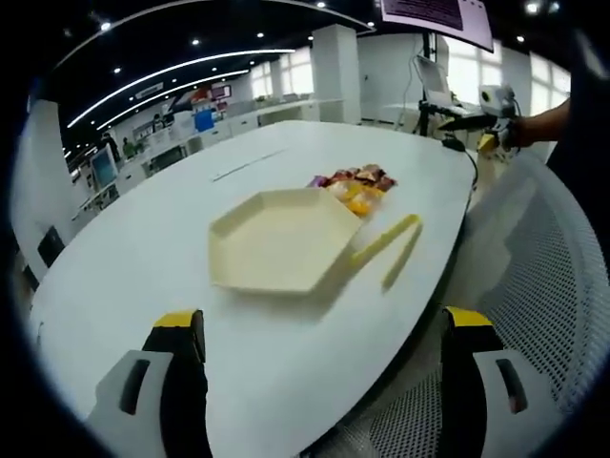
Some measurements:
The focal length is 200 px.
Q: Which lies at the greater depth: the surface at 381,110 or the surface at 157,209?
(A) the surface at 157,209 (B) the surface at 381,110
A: (B) the surface at 381,110
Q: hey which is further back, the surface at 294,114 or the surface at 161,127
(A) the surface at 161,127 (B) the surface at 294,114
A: (A) the surface at 161,127
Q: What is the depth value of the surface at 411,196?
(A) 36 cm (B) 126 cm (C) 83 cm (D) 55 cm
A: (A) 36 cm
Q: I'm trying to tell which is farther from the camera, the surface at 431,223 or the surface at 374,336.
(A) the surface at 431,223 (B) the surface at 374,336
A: (A) the surface at 431,223
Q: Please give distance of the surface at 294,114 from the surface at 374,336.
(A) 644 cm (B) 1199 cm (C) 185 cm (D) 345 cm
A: (D) 345 cm
